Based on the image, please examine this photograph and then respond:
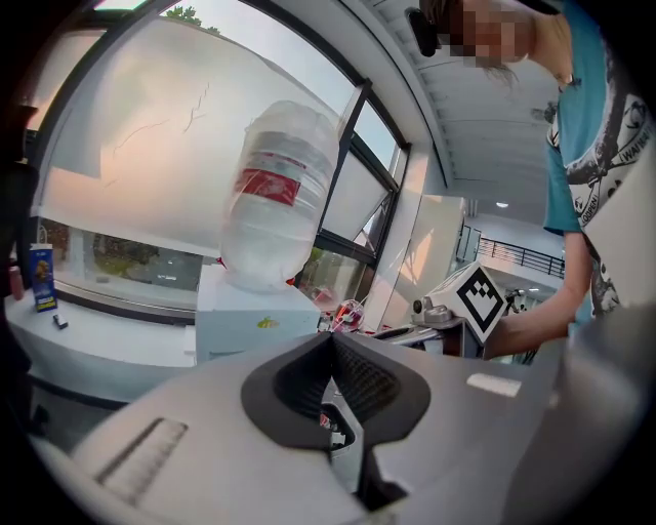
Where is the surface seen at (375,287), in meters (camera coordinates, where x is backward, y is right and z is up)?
(-1.546, 0.470, -0.284)

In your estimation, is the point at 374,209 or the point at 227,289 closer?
the point at 227,289

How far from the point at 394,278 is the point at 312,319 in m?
1.241

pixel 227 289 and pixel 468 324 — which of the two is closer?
pixel 468 324

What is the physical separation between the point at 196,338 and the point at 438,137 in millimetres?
2444

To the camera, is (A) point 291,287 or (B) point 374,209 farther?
(B) point 374,209

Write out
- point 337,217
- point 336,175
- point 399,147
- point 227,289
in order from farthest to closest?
point 399,147 → point 337,217 → point 336,175 → point 227,289

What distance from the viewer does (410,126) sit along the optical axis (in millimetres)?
1257

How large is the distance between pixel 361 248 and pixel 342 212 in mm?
361

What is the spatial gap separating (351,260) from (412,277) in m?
0.644

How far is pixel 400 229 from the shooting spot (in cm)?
147.1

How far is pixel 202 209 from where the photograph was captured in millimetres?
604

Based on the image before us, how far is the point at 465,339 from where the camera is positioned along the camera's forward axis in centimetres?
10.6

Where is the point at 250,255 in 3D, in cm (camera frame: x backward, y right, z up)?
(-30.3, -16.6, 0.9)

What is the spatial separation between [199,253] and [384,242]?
5.068 feet

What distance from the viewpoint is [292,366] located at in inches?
2.64

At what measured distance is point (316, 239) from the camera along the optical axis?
1.014m

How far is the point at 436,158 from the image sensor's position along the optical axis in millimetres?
1531

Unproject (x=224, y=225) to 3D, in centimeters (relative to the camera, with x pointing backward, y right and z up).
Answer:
(-30.4, -23.5, 7.9)

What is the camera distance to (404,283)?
53.23 inches

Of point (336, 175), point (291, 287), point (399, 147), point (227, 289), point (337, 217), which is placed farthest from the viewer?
point (399, 147)

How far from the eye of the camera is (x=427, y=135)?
4.197ft

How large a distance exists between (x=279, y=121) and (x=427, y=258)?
1416 millimetres
